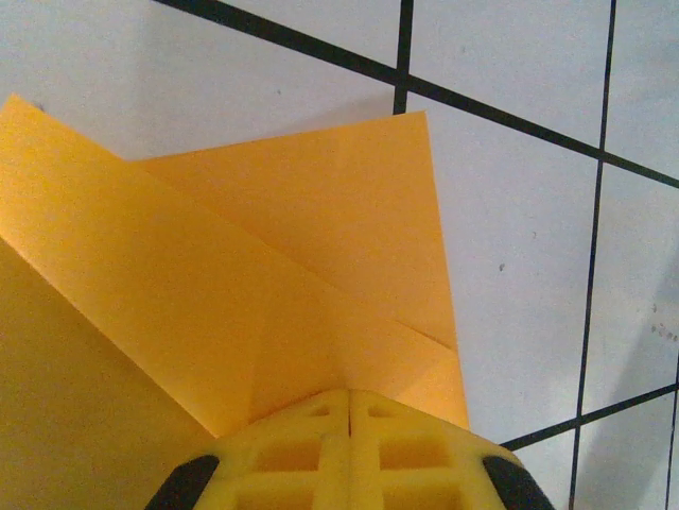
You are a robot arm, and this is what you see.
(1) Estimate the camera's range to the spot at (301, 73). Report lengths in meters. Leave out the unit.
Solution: 0.084
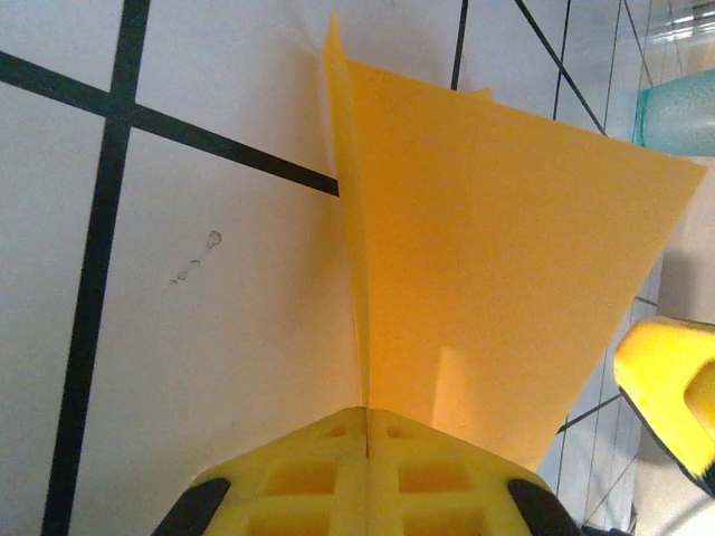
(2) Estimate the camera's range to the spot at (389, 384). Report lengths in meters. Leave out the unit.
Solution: 0.132
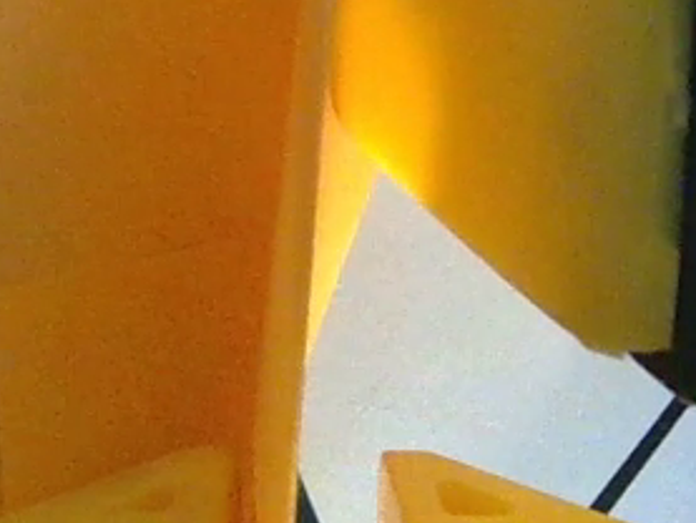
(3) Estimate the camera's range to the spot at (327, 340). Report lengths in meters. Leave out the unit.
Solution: 0.113
